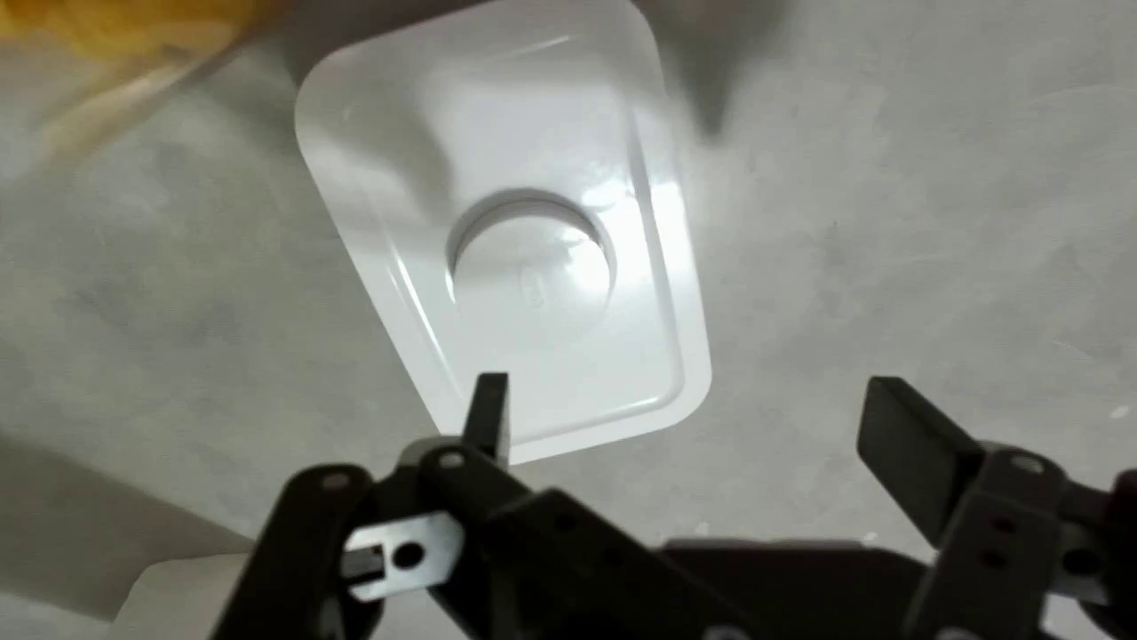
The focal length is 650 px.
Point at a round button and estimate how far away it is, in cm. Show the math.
Pixel: (530, 263)
Opposite edges: (454, 291), (605, 256)
Size in the image = √((605 - 454)² + (291 - 256)²) = 155 px
Actual size ≈ 4.9 cm
Distance = focal length · actual size / size in the image = 650 · 4.9 / 155 = 20.5 cm
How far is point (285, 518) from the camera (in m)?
0.098
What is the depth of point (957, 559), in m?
0.084
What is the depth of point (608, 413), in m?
0.249
